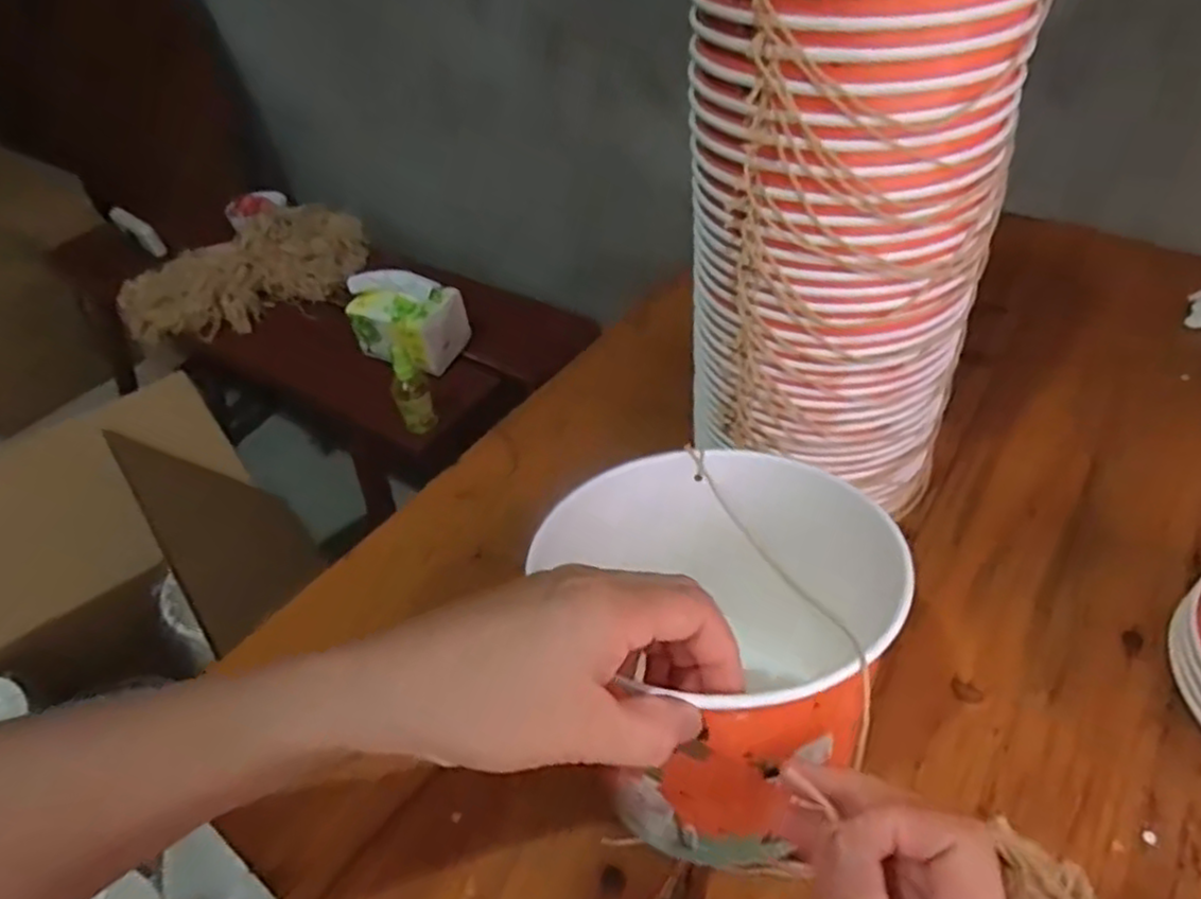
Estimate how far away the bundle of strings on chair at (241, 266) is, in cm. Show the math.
Endpoints: (122, 323), (363, 228)
True span ~ 40.6 cm
Apparent span = sqrt((363 - 122)**2 + (323 - 228)**2) = 259 px
Focal length ~ 750 px
Depth = focal length * true span / apparent span = 750 * 40.6 / 259 = 117.6 cm
